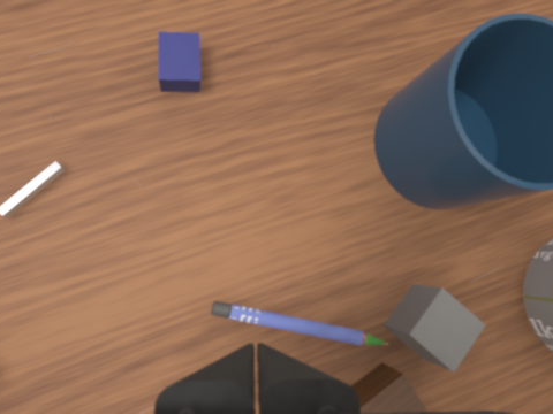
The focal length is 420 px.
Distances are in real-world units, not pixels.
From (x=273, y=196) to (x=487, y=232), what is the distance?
0.489ft

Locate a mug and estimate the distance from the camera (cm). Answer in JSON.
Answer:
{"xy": [504, 110], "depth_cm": 28.6}

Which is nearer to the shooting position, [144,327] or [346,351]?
[144,327]

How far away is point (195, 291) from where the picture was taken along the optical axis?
0.824 ft

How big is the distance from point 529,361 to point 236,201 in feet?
0.721

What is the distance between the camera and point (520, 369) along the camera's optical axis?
0.286 metres

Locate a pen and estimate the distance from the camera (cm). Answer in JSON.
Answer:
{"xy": [294, 324], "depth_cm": 25.2}

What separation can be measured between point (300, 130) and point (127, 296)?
15.0cm

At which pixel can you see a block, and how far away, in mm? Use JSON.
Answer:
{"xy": [434, 326], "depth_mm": 243}

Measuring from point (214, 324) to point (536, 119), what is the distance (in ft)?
0.759

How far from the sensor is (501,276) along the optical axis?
291 millimetres

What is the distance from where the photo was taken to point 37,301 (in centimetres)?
23.3

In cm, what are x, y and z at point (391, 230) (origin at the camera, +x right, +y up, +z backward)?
(7.5, -1.5, -28.0)

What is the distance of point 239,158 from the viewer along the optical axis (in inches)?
10.49

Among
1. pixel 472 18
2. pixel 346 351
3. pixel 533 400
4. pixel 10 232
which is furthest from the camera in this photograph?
pixel 472 18

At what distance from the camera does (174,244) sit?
0.252m

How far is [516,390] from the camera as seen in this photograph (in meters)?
0.283

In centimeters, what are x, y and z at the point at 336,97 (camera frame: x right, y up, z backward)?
(4.0, 7.4, -28.5)

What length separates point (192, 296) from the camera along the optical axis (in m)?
0.250

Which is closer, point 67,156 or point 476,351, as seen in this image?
point 67,156
